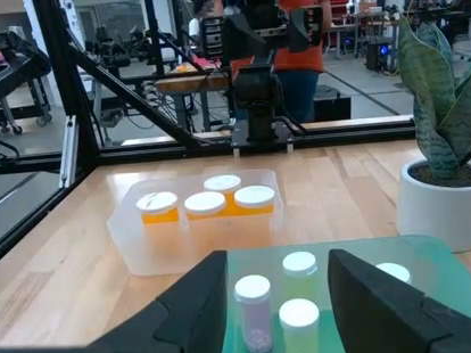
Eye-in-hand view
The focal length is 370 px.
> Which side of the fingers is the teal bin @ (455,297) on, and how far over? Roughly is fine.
right: 129mm
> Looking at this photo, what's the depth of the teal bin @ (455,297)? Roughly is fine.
about 248mm
